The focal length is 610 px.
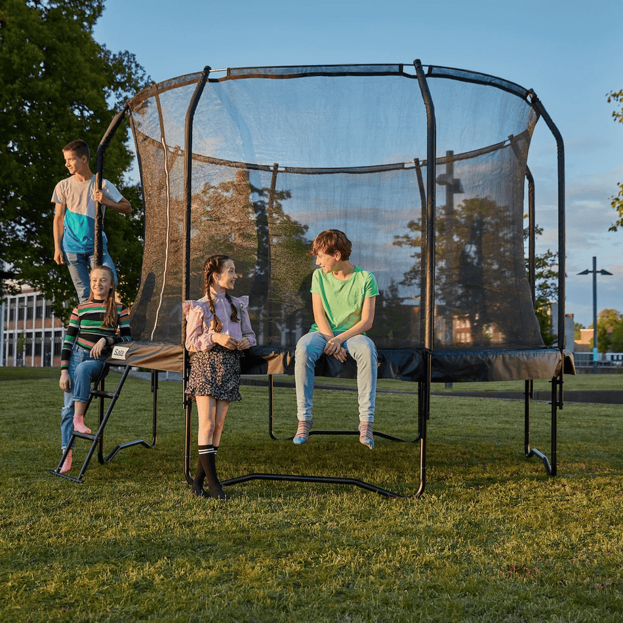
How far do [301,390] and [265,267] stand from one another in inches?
80.3

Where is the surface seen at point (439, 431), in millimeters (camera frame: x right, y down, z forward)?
(1414, 1334, 6770)

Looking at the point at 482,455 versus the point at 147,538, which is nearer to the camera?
the point at 147,538

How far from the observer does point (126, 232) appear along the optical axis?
1574 cm

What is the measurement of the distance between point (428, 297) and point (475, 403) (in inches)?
317

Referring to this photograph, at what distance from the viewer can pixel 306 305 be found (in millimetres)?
5086

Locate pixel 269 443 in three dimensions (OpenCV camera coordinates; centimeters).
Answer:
(-39, 121, 561)

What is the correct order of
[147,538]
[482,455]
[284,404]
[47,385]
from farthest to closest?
[47,385] → [284,404] → [482,455] → [147,538]

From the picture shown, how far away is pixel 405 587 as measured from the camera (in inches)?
85.1

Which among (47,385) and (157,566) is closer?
(157,566)

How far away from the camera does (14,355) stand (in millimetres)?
55594

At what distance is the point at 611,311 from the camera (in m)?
77.7

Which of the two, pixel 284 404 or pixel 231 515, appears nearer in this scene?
pixel 231 515

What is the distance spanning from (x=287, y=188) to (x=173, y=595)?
3938 mm

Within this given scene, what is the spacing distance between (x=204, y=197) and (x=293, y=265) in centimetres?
96

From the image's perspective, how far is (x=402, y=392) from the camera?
13.8 metres

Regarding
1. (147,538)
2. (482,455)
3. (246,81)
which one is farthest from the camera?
(482,455)

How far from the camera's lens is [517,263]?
4.61m

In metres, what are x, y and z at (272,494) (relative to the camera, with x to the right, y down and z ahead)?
(-0.23, 1.07, 3.56)

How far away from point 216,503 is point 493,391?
463 inches

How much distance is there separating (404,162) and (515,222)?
3.46 feet

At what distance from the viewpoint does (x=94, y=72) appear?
1534cm

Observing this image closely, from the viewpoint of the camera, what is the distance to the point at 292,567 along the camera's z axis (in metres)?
2.31
